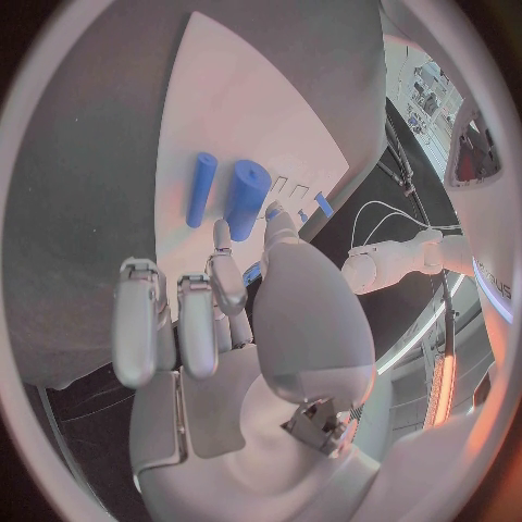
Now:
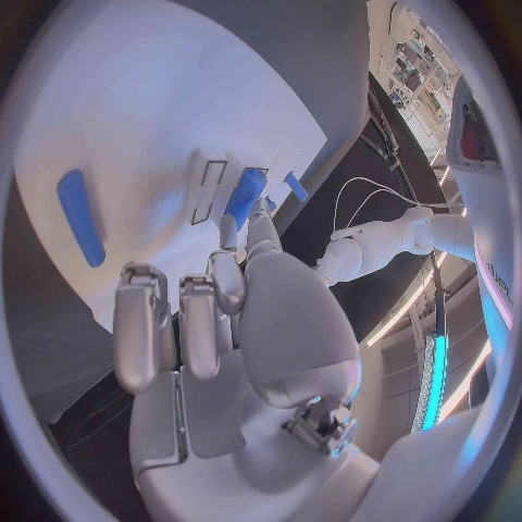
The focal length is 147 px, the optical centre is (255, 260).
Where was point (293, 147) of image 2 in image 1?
[323, 172]
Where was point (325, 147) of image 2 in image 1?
[347, 172]
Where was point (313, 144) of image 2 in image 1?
[337, 169]
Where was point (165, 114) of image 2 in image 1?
[262, 140]
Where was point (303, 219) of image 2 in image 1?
[323, 237]
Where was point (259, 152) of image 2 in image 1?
[302, 174]
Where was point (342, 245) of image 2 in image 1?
[358, 260]
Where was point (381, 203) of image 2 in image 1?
[395, 226]
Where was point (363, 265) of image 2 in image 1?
[377, 280]
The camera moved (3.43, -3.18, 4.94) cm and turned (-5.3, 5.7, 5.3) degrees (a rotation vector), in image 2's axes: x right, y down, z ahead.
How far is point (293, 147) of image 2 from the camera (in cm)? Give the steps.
In image 1: (323, 172)
Lens distortion: too large to triangulate
Estimated depth ≈ 18.0 cm
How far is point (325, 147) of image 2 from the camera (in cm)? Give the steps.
In image 1: (347, 172)
Lens distortion: too large to triangulate
Estimated depth ≈ 27.7 cm
